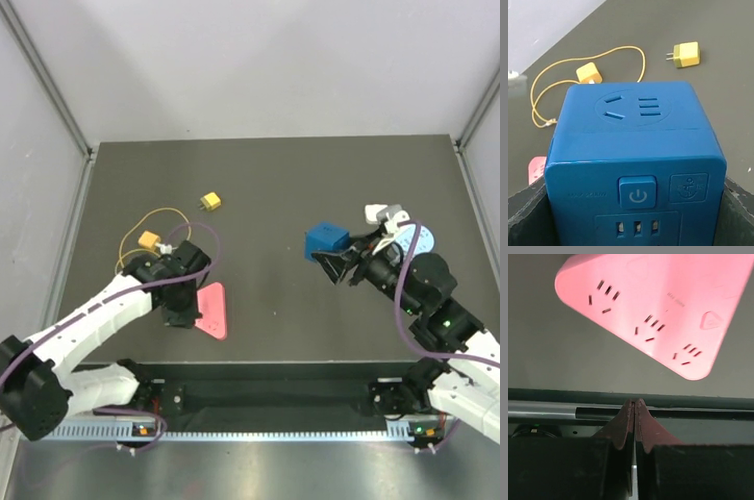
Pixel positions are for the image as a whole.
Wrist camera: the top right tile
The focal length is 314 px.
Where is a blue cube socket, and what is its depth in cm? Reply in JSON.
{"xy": [635, 173], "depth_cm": 9.9}
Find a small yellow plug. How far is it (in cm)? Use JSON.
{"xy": [685, 54], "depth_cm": 56.4}
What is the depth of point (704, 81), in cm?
54.3
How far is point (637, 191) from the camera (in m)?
0.100
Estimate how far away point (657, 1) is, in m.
0.759
